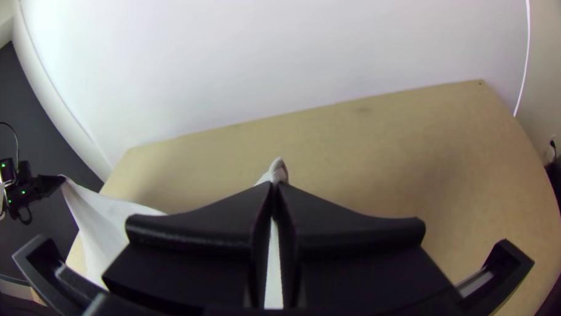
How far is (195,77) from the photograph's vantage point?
18.36 inches

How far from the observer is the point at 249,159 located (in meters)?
0.398

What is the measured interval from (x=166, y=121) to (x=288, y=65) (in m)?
0.430

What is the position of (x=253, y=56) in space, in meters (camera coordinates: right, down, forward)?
(-0.056, -0.212, 0.407)

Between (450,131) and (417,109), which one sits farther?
(417,109)

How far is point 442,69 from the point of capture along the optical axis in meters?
0.339

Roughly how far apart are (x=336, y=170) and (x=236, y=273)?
0.931 feet

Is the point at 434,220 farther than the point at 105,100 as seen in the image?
No

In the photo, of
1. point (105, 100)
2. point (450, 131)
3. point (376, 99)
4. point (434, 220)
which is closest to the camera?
point (434, 220)

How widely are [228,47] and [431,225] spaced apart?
1.559 feet

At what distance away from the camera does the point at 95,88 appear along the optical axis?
53.0 cm

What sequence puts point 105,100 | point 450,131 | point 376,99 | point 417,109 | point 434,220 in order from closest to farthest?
point 434,220
point 450,131
point 417,109
point 376,99
point 105,100

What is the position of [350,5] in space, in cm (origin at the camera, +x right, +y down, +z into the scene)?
(13.2, -27.1, 29.5)

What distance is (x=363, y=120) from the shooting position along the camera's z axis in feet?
1.146

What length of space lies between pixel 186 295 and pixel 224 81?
49.6 centimetres

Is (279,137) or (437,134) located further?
(279,137)

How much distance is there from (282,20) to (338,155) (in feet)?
0.882

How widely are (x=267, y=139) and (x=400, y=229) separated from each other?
0.385 meters

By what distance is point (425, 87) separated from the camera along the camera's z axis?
335 millimetres

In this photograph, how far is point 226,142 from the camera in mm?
467

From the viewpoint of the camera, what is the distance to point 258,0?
0.312m

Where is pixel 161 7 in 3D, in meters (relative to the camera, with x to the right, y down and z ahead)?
(-0.263, -0.320, 0.321)

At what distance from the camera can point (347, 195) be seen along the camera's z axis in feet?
0.894
